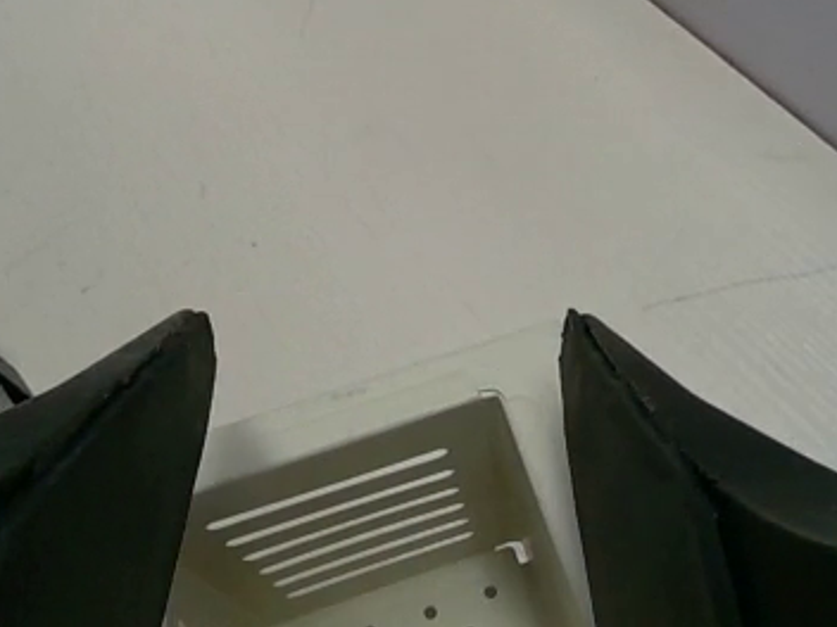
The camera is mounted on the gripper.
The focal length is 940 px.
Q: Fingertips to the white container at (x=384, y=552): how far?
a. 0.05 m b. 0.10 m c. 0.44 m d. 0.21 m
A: b
